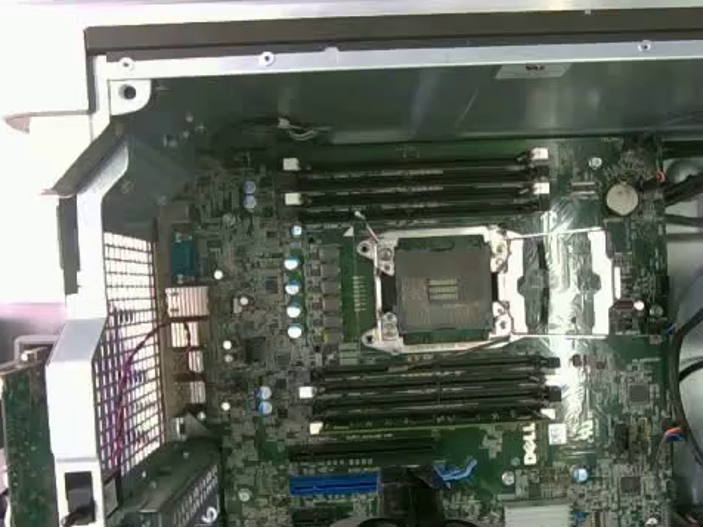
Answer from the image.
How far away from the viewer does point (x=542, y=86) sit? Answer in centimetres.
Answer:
Roughly 26.1 centimetres
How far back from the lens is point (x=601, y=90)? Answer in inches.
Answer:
Roughly 10.5 inches
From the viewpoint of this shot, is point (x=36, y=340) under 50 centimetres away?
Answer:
Yes
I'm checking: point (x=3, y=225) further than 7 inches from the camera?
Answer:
Yes
